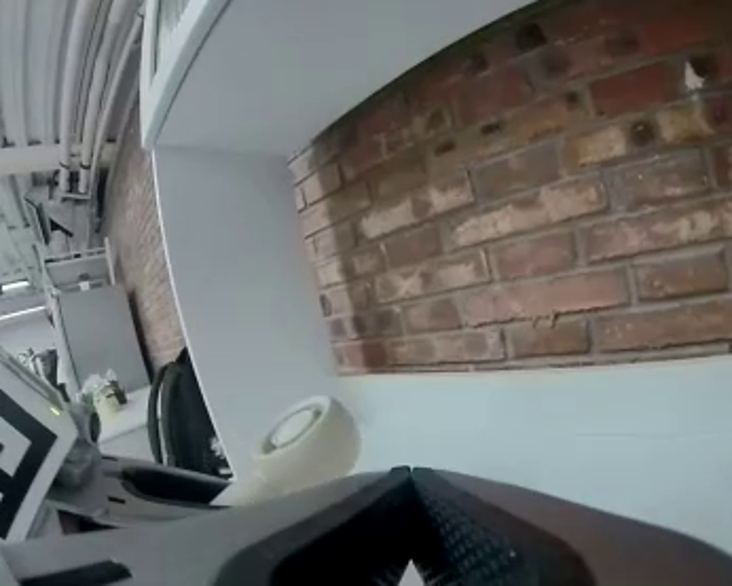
> Depth estimate for the fan seen at (x=295, y=436), please. Roughly is fine. Tell me briefly.
About 8in.
> Straight-line distance, the fan seen at (x=295, y=436) to the spot at (x=210, y=451)? Roughly is fine. Tell me briefly.
Best guess: 31in.
> Depth to the spot at (x=652, y=436), please. Roughly is fine. Tell me briefly.
Around 10in.
